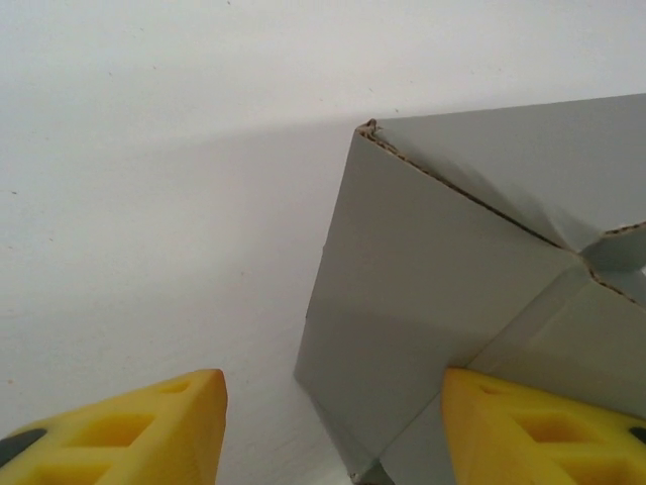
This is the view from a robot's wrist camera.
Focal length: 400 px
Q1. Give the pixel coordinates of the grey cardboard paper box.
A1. column 434, row 293

